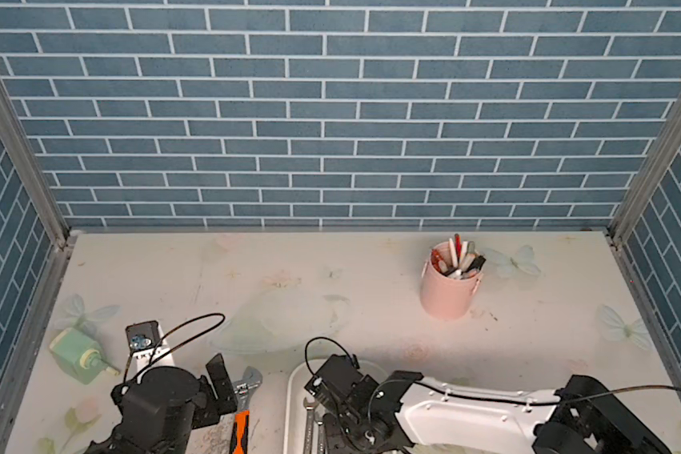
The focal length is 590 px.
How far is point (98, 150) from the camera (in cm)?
111.3
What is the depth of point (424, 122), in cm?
107.0
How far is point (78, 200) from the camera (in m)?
1.22
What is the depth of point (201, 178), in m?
1.17
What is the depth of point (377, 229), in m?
1.27
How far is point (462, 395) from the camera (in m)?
0.61
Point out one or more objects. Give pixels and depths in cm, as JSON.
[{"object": "pink pen cup", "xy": [446, 294], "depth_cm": 103.6}]
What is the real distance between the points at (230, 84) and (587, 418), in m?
0.77
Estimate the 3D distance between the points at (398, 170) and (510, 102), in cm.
23.6
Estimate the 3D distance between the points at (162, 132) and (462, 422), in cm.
77.6
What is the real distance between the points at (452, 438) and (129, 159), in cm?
82.1
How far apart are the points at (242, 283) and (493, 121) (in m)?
0.55
